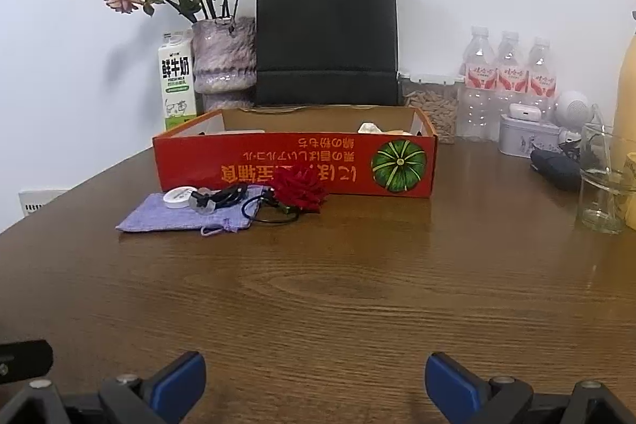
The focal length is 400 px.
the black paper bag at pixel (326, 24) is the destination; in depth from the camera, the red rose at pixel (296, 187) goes farther
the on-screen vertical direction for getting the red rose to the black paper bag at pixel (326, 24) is up
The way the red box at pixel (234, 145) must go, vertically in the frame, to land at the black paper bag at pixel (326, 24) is up.
